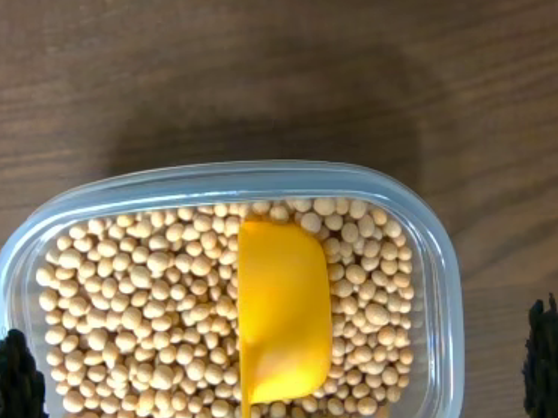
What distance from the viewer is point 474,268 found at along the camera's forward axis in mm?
238

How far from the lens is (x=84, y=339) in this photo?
0.182m

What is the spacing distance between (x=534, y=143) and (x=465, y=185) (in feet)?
0.121

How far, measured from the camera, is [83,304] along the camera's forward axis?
0.586 ft

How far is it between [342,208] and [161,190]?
2.45 inches

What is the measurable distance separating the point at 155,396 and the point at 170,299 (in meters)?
0.038

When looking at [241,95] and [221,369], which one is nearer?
[221,369]

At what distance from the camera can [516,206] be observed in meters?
0.233

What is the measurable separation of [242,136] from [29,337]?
12.1 cm

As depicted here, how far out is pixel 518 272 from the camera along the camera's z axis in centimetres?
23.8

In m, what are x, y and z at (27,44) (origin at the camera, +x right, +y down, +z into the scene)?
(-0.116, -0.076, 0.219)

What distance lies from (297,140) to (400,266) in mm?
80

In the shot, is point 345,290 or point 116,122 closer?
point 345,290

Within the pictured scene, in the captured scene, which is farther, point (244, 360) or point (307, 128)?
point (307, 128)

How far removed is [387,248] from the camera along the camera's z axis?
0.585 ft

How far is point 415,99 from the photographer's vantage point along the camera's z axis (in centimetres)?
22.4

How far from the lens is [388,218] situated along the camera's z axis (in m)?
0.174

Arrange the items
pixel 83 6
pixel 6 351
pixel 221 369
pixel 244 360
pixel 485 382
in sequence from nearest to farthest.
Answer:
pixel 6 351
pixel 244 360
pixel 221 369
pixel 83 6
pixel 485 382

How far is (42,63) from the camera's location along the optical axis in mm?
220

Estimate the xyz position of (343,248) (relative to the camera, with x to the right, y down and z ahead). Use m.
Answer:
(0.023, 0.014, 0.178)

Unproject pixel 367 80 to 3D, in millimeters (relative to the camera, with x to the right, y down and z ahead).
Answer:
(41, -59, 223)

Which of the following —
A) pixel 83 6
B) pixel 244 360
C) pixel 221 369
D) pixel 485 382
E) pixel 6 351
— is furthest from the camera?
pixel 485 382
